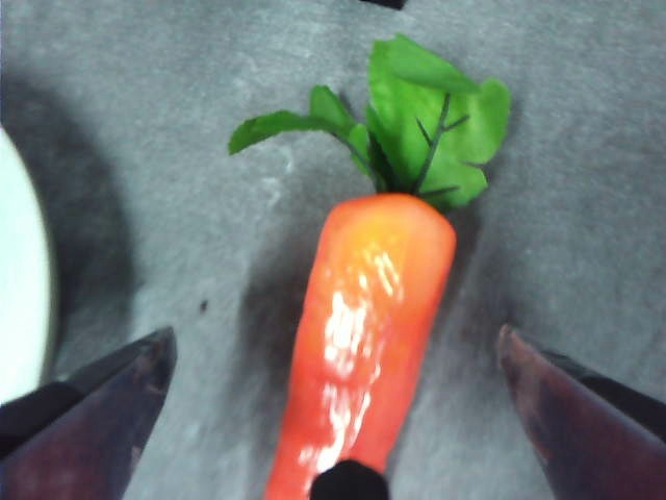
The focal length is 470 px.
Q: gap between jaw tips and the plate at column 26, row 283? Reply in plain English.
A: From the end effector fingertips to the plate at column 26, row 283 it is 0.108 m.
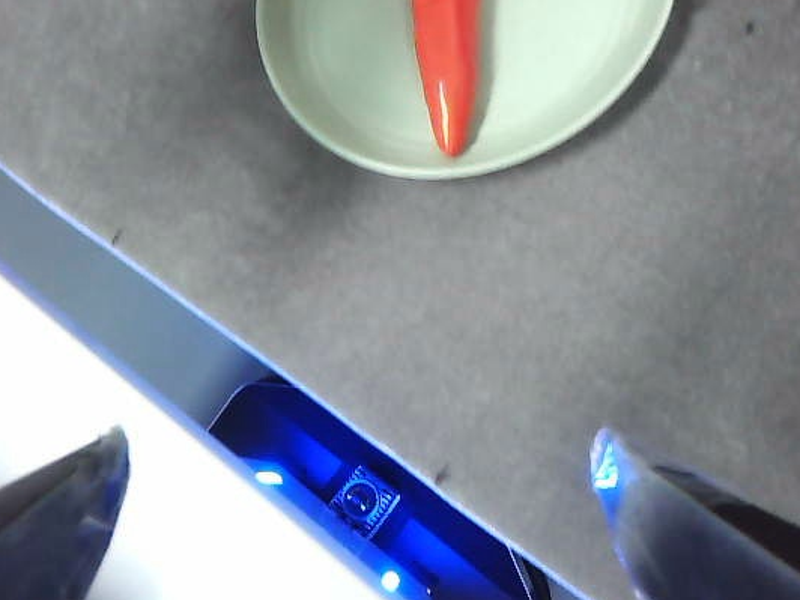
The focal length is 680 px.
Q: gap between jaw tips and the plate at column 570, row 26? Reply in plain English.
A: From the end effector fingertips to the plate at column 570, row 26 it is 0.270 m.
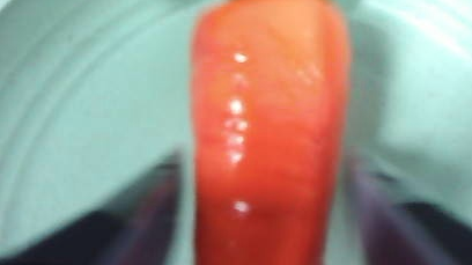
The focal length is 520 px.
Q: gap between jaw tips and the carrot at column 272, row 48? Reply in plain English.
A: From the end effector fingertips to the carrot at column 272, row 48 it is 0.035 m.
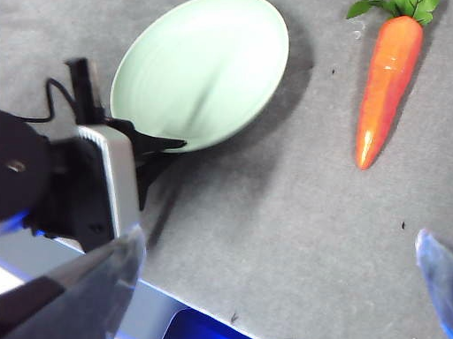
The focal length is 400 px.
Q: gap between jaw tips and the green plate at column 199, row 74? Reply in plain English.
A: From the end effector fingertips to the green plate at column 199, row 74 it is 0.341 m.
